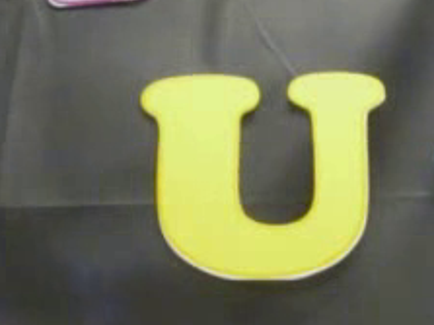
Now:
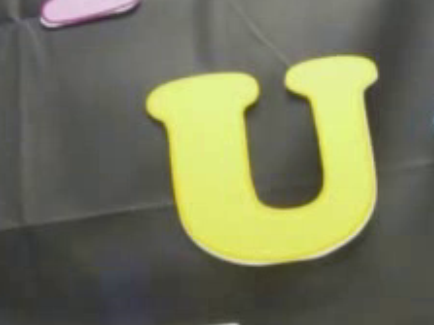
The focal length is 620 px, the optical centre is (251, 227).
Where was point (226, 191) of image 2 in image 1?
[211, 198]
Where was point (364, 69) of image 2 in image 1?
[372, 89]
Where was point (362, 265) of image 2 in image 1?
[341, 293]
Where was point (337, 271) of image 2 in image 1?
[314, 296]
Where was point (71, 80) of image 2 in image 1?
[69, 63]
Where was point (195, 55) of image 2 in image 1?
[200, 53]
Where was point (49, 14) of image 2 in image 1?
out of view
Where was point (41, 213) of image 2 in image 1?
[18, 197]
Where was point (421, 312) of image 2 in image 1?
out of view
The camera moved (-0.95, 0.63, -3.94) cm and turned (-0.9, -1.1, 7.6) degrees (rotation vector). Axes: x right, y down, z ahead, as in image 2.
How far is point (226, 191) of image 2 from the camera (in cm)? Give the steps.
Match in image 1: (211, 198)
Lens distortion: too large to triangulate
Depth ≈ 93.6 cm
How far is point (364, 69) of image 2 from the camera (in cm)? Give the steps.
Match in image 1: (372, 89)
Lens distortion: too large to triangulate
Depth ≈ 94.0 cm
